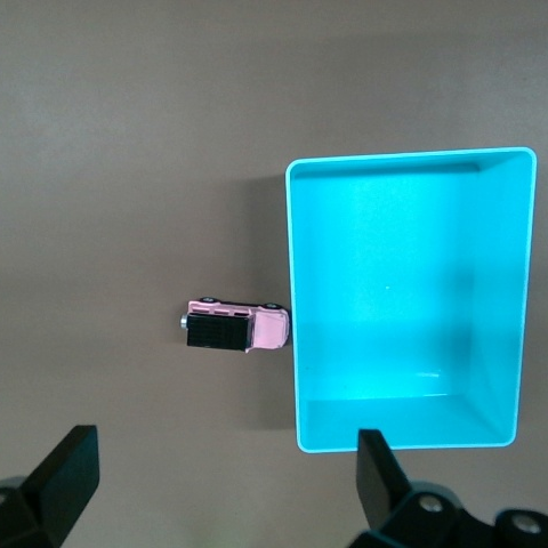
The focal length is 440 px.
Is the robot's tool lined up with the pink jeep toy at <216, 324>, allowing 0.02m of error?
No.

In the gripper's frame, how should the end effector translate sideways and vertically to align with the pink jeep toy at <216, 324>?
Left 0.036m; down 0.035m.

